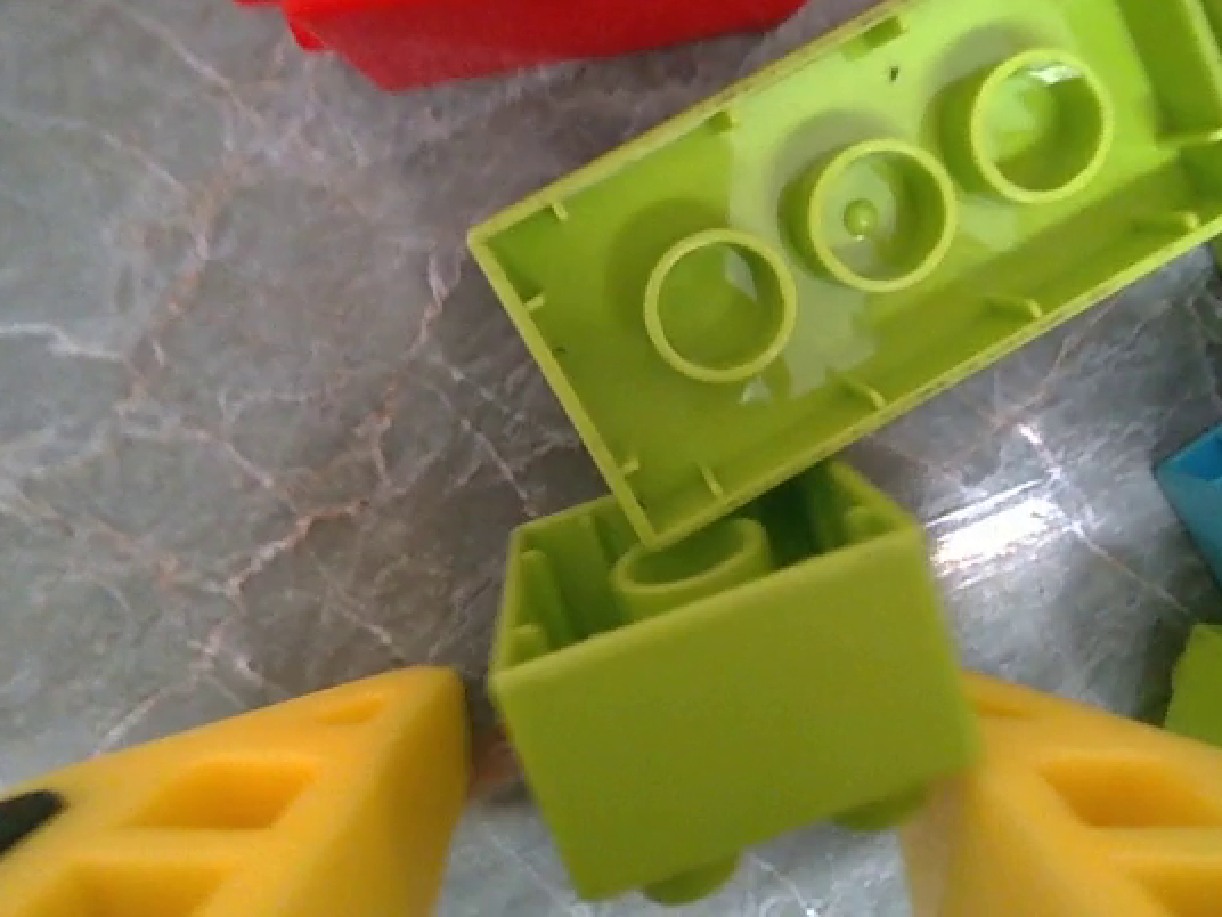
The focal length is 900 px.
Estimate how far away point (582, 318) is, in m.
0.08
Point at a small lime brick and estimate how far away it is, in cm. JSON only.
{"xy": [717, 669], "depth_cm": 6.2}
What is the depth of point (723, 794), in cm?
6.3
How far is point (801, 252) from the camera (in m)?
0.08
